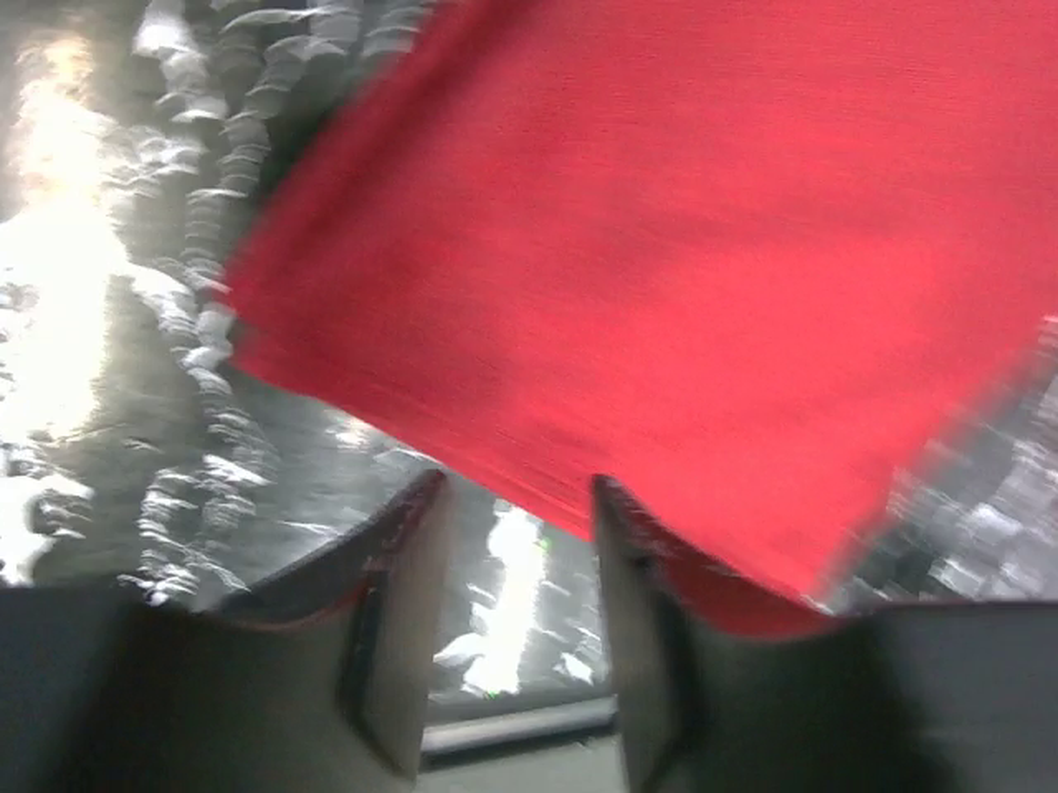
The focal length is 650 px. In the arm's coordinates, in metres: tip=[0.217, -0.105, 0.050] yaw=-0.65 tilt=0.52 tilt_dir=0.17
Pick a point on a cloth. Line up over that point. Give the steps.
Cloth: pixel (703, 255)
Where the gripper would land: (470, 403)
Error right in the image: about 0.071 m
Error up in the image: about 0.037 m
Image right, in the arm's axes = (cos(yaw), sin(yaw)) = (cos(-0.65), sin(-0.65)) = (0.796, -0.605)
Image up, in the arm's axes = (-sin(yaw), cos(yaw)) = (0.605, 0.796)
Move = error right * image right + error up * image up = 0.071 * (0.796, -0.605) + 0.037 * (0.605, 0.796) = (0.079, -0.014) m
New position = tip + move = (0.217, -0.105) + (0.079, -0.014) = (0.296, -0.119) m
Length of the move = sqrt(0.079^2 + (-0.014)^2) = 0.080 m
Lined up to begin with (within 0.02 m)? 0.080 >= 0.02, so no
